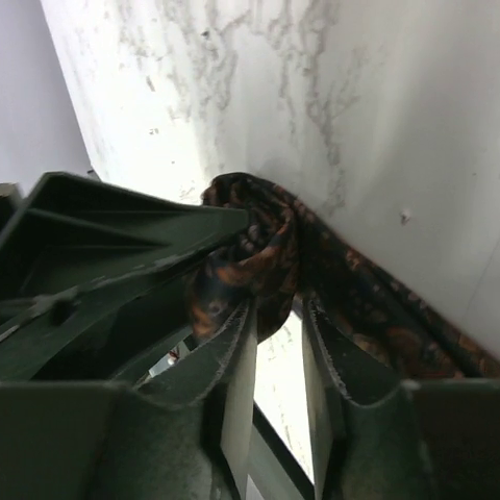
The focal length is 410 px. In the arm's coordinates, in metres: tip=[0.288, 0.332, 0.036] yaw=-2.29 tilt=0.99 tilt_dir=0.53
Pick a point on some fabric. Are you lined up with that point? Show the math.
Fabric: pixel (290, 257)
Spot straight below the gripper: (284, 305)
Offset right in the image ≈ -0.009 m
Offset up in the image ≈ 0.012 m
Image right, in the arm's axes = (cos(yaw), sin(yaw)) = (cos(-2.29), sin(-2.29)) = (-0.659, -0.752)
Image up, in the arm's axes = (-sin(yaw), cos(yaw)) = (0.752, -0.659)
Move = offset right × image right + offset up × image up = -0.009 × (-0.659, -0.752) + 0.012 × (0.752, -0.659) = (0.015, -0.001) m
Goal = tip + move = (0.288, 0.332) + (0.015, -0.001) = (0.303, 0.331) m
Length of the move = √(0.015² + (-0.001)²) = 0.015 m
Lined up (within 0.02 m)? 0.015 < 0.02, so yes
